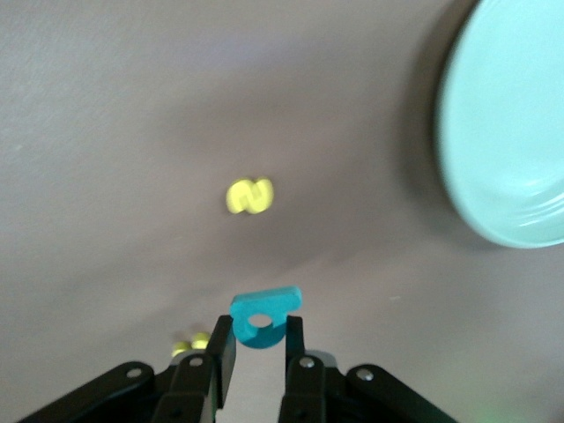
Which is the far one, point 178,233 or point 452,361? Tell me briefly. That would be point 452,361.
Camera distance of point 173,63? Tell me briefly. About 0.17 metres.
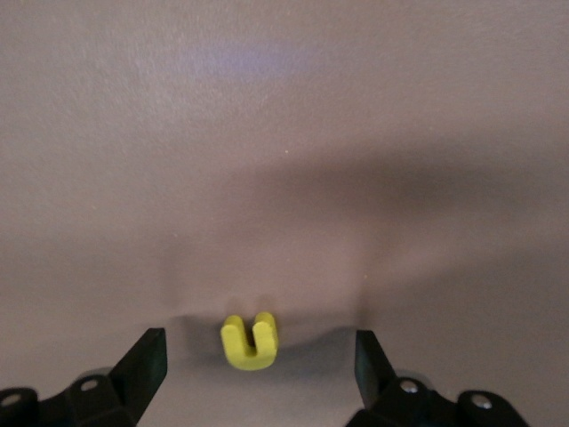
Camera distance of point 405,375? Tell me briefly. About 0.16 metres.
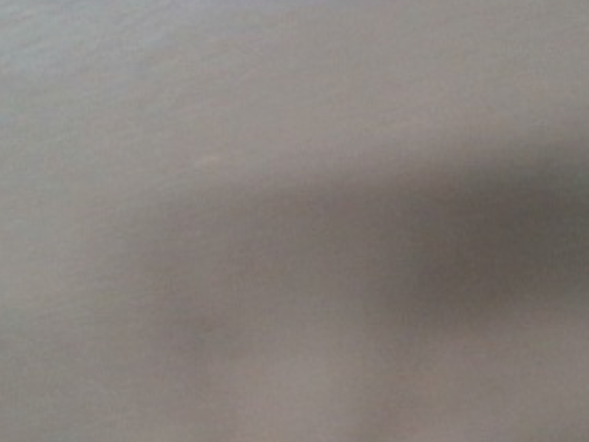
Camera distance of point 495,348? Tell me briefly. About 0.14 metres.
